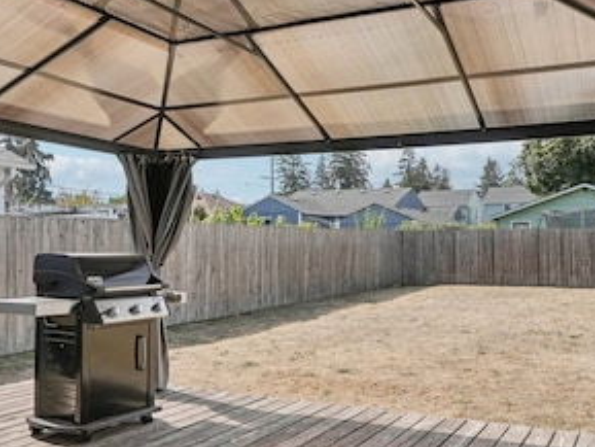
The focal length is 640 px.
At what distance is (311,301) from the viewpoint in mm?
12516

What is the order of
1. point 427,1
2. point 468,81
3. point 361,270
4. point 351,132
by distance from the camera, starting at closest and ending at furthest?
point 427,1
point 468,81
point 351,132
point 361,270

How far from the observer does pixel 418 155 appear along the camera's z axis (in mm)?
54353

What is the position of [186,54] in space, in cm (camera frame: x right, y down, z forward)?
(-76, -116, 463)

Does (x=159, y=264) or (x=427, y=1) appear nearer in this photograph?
(x=427, y=1)

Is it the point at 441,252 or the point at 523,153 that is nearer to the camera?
the point at 441,252

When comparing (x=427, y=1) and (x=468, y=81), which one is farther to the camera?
(x=468, y=81)

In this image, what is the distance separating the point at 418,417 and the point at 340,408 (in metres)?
0.61

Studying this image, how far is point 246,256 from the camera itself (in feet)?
35.3

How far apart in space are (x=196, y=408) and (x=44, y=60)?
8.64ft

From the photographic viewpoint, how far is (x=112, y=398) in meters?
4.29

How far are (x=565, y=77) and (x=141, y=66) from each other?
2889 mm

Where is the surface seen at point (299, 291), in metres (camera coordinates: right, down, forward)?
(0.07, 1.32, 12.29)

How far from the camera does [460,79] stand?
4262mm

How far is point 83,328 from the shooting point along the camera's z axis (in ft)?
13.5

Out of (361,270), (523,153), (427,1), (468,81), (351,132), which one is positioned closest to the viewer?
(427,1)

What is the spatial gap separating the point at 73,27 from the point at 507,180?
49307 mm

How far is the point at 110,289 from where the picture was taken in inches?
167

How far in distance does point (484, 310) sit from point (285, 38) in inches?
328

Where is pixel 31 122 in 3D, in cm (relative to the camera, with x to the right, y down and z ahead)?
(-200, -75, 511)

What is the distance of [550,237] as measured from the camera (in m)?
15.2

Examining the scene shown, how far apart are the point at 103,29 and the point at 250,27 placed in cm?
90

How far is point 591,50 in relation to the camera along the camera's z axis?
12.0ft
